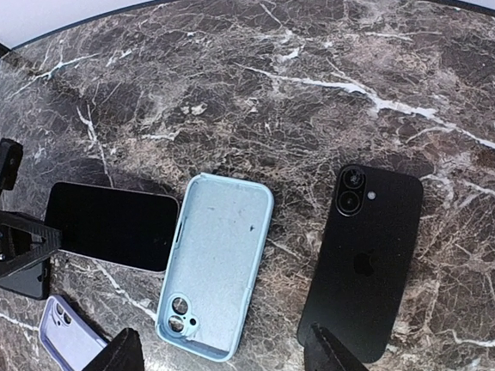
[INFO] pre-approach gripper alignment for the lavender case located at (70, 340) (cm; use signs: + is left and up): 17.8, -18.6
[INFO] the black phone located at (367, 247) left/right of gripper: right
[INFO] forward distance from fingertips along the gripper's pointing direction to the light blue case located at (224, 220) (cm): 15.0
